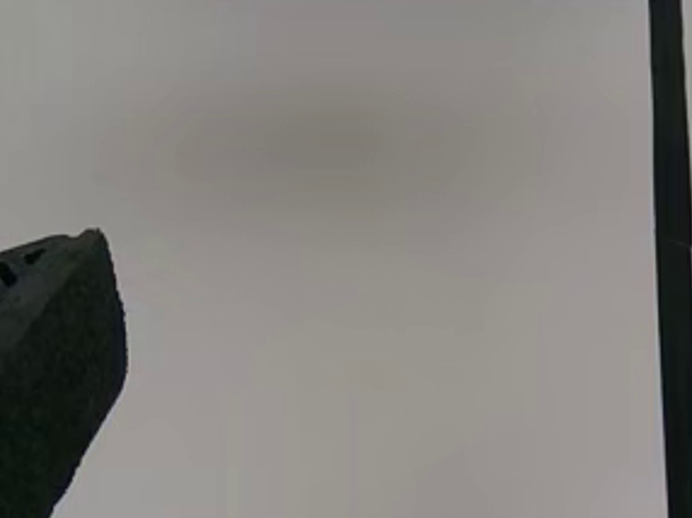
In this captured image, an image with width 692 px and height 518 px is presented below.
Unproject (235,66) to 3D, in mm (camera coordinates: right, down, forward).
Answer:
(-57, -102, 512)

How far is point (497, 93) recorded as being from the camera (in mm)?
494

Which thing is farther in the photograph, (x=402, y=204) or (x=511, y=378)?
(x=402, y=204)

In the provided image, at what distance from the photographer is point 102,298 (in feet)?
0.383

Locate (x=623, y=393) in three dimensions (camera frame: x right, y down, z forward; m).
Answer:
(0.128, 0.063, 0.431)

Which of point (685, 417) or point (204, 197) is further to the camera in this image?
point (204, 197)

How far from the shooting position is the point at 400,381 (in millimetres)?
443

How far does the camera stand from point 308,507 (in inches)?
16.83

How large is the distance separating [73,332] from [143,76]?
0.425 m

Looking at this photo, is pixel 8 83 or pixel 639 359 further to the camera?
pixel 8 83

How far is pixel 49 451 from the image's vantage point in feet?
0.341

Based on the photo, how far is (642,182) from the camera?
0.468 m

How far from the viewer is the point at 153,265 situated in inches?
18.70

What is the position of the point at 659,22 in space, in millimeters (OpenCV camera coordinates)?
(173, -131, 501)

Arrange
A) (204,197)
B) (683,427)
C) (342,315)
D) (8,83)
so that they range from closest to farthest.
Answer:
(683,427)
(342,315)
(204,197)
(8,83)

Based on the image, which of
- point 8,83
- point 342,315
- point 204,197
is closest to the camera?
point 342,315

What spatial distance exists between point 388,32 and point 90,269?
1.380 ft

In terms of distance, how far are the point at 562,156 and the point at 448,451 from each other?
6.28 inches

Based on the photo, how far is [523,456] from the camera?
0.425 meters

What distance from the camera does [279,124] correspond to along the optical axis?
0.498 m

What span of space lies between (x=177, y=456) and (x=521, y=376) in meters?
0.156

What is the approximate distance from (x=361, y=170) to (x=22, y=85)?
18.2cm

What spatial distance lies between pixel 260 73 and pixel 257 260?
10.5 centimetres
